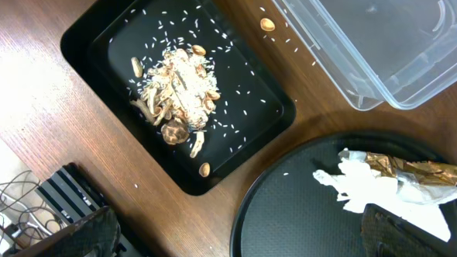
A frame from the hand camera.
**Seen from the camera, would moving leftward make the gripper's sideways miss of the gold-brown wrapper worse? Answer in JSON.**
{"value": "yes"}

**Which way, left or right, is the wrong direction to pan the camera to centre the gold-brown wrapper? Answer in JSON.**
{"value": "left"}

